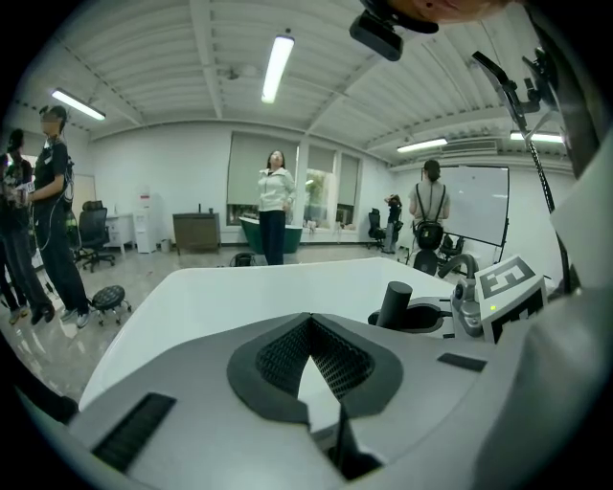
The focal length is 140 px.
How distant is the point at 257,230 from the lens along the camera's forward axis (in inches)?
93.83

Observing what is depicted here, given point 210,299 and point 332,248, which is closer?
point 210,299

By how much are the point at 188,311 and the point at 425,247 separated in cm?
178.0

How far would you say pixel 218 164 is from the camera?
2.554m

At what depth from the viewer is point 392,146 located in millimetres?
3180

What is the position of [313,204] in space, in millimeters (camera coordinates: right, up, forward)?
(141, 1000, 3652)

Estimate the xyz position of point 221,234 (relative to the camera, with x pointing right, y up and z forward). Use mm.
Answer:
(-1880, 178, 2887)

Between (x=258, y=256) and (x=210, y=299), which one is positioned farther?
(x=258, y=256)

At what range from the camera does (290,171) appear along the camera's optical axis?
3224mm

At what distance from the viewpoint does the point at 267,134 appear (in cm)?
273.9

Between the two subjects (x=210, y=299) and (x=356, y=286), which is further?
(x=356, y=286)

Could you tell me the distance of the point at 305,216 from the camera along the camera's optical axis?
11.907 feet

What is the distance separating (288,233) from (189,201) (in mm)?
2247

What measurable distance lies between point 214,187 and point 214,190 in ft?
0.267

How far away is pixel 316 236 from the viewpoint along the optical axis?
374.4 cm

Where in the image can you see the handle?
(394, 305)

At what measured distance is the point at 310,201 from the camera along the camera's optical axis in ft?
11.802

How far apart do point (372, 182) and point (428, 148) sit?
6.040 feet
